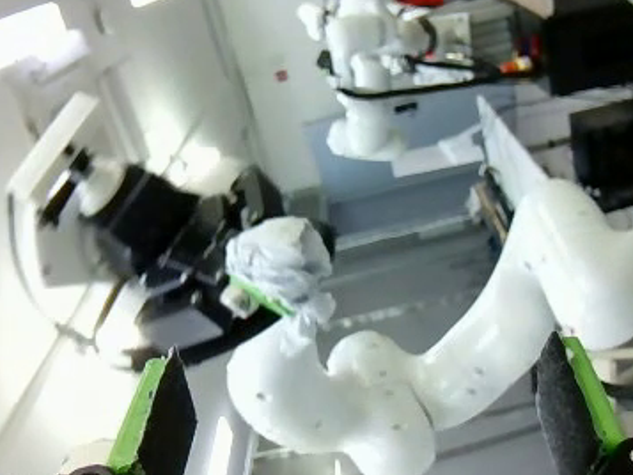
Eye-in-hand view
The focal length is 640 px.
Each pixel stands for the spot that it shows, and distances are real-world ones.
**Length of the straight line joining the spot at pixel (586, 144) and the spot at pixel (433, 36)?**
107.9 cm or so.

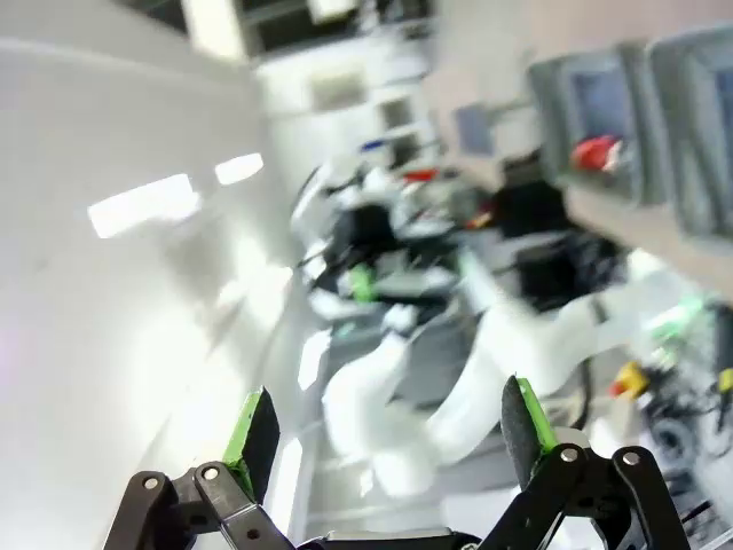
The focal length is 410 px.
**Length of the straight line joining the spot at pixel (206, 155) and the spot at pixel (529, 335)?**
340.9 cm or so.

